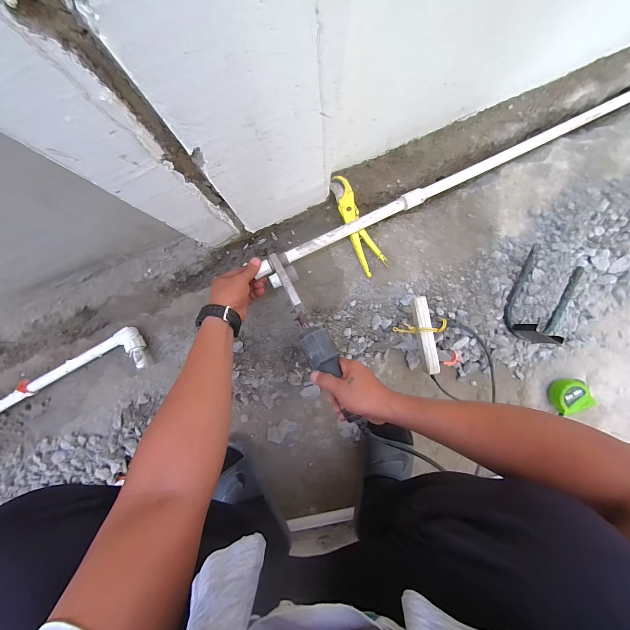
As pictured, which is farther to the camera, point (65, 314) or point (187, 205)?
point (65, 314)

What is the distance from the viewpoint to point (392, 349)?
57.7cm

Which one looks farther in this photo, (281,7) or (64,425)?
(64,425)

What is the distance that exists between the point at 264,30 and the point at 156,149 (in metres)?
0.133

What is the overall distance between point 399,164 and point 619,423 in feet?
2.296

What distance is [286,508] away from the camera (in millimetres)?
582

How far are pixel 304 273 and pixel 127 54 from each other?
0.422 m

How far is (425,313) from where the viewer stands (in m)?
0.509

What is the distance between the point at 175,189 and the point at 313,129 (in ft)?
0.564

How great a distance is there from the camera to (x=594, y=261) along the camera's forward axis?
55.2 centimetres

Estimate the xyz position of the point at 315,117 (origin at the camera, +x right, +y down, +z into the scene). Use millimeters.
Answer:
(1, -210, 297)

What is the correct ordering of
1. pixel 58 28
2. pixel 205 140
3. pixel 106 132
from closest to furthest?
pixel 58 28, pixel 106 132, pixel 205 140

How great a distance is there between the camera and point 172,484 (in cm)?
28.5

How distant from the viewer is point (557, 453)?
258 mm

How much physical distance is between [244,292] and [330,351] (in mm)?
173

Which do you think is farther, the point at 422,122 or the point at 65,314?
the point at 65,314

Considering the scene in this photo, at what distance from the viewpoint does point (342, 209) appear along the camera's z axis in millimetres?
544

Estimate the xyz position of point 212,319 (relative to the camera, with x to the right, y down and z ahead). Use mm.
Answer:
(-155, 7, 422)

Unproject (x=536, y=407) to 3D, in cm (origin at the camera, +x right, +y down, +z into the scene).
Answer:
(45.7, 19.0, 57.4)

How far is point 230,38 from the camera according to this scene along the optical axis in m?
0.187

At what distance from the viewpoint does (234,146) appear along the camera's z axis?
0.289m

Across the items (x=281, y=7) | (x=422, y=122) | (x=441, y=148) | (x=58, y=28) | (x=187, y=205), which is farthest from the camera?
(x=441, y=148)

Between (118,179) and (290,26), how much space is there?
0.201 metres
